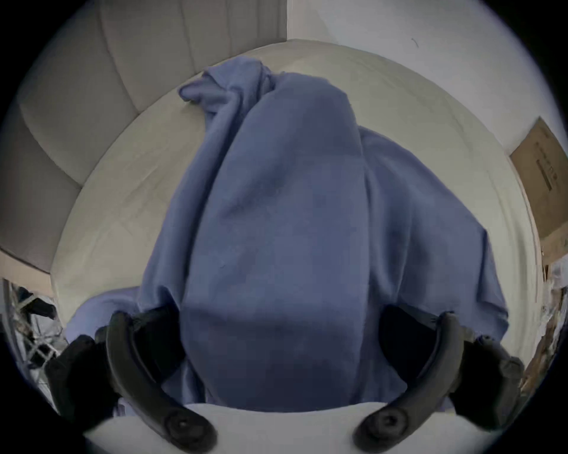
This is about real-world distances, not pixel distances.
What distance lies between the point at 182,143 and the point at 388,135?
19.0 centimetres

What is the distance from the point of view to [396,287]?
0.241 ft

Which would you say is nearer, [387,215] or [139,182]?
[387,215]

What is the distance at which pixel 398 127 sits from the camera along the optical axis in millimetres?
129

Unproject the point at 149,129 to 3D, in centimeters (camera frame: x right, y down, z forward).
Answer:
(-16.6, -12.1, 14.0)

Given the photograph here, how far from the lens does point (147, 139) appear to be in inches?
5.19

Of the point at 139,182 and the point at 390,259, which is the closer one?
the point at 390,259

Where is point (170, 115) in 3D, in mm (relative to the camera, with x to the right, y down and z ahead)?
(-144, -142, 148)

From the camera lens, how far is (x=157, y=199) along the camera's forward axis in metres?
0.102

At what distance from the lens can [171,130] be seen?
0.439ft

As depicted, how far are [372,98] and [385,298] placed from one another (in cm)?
22.2

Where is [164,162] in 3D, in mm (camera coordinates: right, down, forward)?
(-104, -57, 115)

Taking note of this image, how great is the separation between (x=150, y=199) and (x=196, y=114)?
11.1 centimetres

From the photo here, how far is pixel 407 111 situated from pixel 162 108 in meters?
0.342

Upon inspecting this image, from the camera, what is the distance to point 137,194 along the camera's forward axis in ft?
0.340

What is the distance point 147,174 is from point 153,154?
1.11 inches

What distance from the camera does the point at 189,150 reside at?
0.118m

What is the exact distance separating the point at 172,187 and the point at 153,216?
2.6 cm

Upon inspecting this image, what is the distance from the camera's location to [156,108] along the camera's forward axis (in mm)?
164

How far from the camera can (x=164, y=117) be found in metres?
0.148
